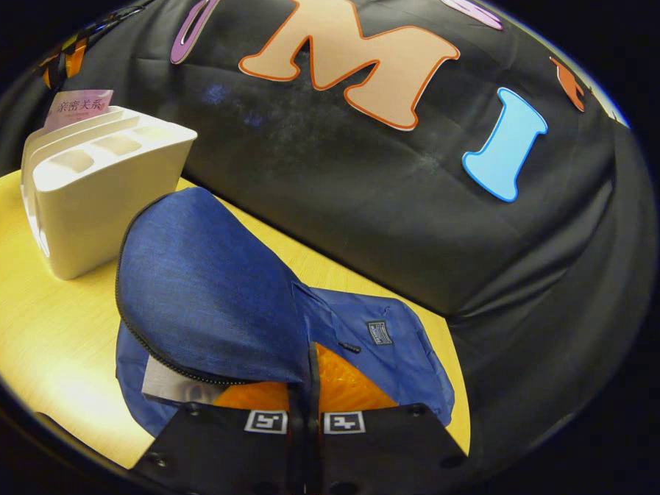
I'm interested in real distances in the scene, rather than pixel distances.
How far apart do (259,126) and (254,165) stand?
93 mm

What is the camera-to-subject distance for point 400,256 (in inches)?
18.95

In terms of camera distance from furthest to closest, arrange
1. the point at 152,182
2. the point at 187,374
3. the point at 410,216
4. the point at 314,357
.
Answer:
1. the point at 410,216
2. the point at 152,182
3. the point at 314,357
4. the point at 187,374

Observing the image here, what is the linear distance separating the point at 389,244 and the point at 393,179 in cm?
14.9

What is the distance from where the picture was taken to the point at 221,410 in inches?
2.29

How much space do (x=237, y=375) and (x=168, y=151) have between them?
0.269 metres

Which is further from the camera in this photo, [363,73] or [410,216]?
[410,216]

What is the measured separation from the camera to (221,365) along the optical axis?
0.277ft

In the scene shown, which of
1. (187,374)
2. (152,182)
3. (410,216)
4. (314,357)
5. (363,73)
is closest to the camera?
(187,374)

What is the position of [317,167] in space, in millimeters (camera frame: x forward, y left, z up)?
(422, 21, 172)

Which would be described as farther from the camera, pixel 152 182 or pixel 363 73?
pixel 363 73

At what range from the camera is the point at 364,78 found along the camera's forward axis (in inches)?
12.30

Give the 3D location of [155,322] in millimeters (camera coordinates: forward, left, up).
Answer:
(80, 78, -39)

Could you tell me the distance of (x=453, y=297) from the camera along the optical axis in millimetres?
517

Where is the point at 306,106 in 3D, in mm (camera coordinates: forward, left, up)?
(361, 37, 295)

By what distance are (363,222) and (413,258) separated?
0.139m

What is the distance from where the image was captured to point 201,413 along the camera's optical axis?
0.174 ft

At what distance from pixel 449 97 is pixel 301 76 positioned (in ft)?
0.910

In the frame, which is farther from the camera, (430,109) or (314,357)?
(430,109)

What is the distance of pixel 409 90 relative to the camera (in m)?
0.315

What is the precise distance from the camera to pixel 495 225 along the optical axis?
41.9cm

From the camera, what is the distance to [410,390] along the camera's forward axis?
0.219m

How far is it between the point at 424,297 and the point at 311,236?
1.034 feet
